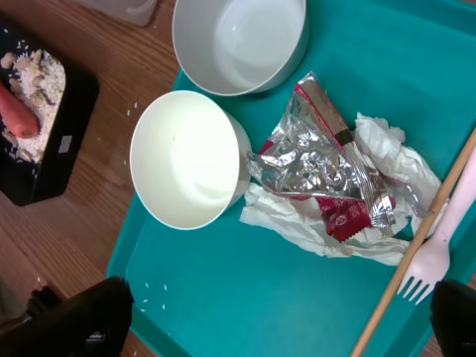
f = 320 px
After giving the photo a quarter turn to the right, is the gripper above or below the small white cup at (189, 148)?
=> Below.
Relative to the small white cup at (189, 148), is a leftward gripper move in the camera view a move toward or away from it?
=> Toward.
Which way, right or left, is the correct direction to pan the camera to centre the teal tray at (415, 59)?
=> Right.
